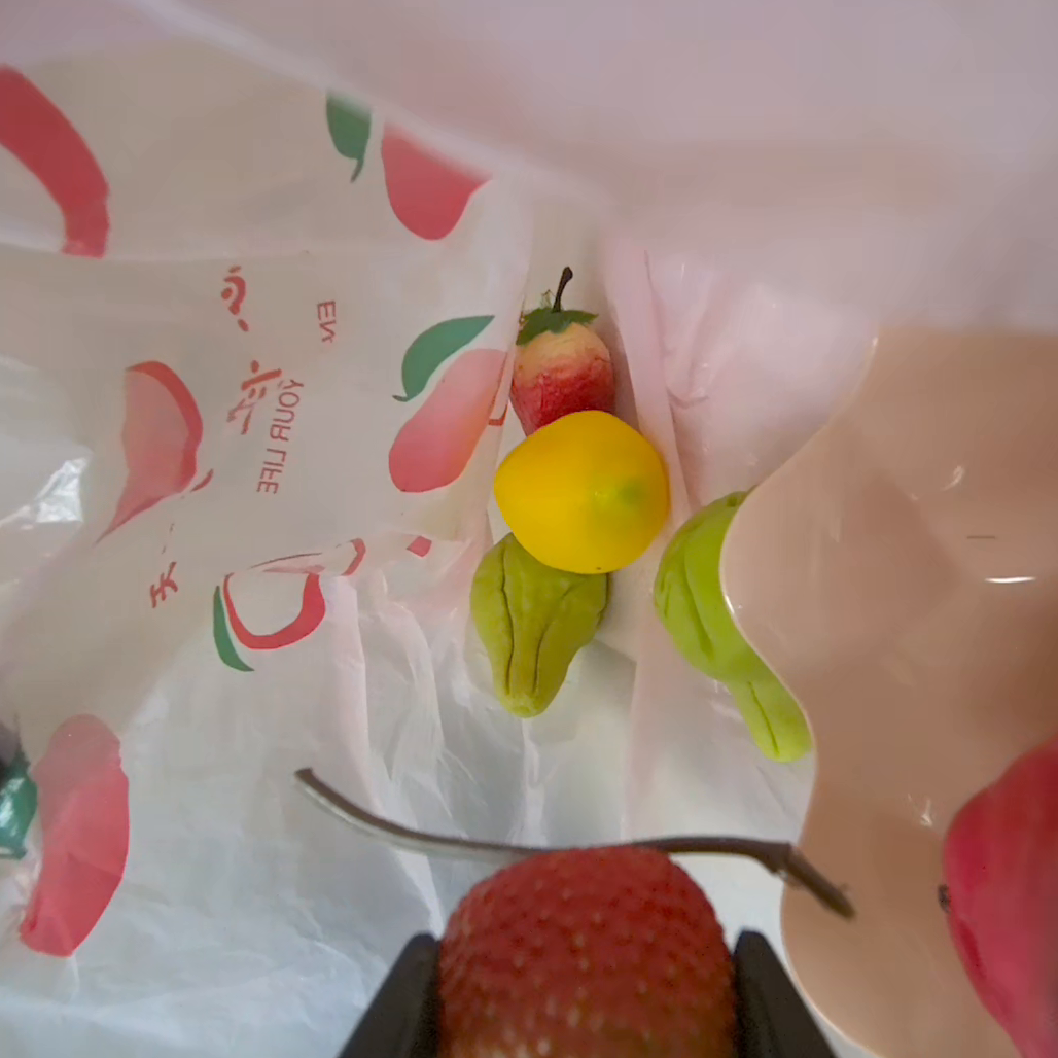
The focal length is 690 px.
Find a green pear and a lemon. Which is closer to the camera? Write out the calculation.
Green pear: pixel (536, 626), depth ~ 32.5 cm
Lemon: pixel (583, 492), depth ~ 27.3 cm
Compare the depths: 27.3 < 32.5
Closer to the camera: lemon
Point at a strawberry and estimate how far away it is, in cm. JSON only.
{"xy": [588, 1022], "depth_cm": 8.4}
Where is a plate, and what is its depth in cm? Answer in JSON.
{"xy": [968, 562], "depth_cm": 16.7}
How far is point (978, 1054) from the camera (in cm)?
16.7
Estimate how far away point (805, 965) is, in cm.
17.5
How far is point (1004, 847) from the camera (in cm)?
11.0
